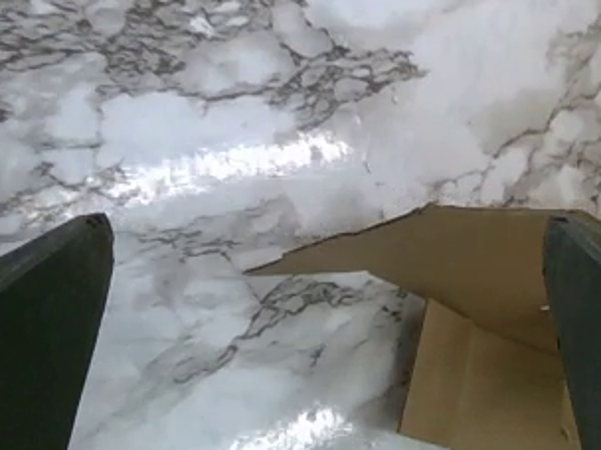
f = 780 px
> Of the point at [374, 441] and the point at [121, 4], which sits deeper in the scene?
the point at [374, 441]
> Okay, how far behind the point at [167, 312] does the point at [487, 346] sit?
56 mm
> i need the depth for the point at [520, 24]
323 mm
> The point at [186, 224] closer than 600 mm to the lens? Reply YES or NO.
YES
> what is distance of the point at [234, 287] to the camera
246 mm
